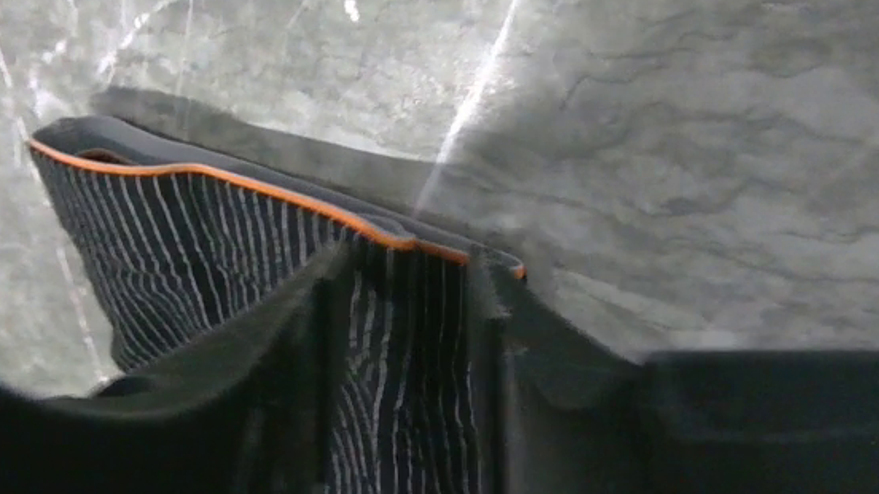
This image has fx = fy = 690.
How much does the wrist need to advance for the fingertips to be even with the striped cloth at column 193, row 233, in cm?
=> around 3.1 cm
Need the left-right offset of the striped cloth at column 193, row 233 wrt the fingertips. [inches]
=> left: 2.5 in
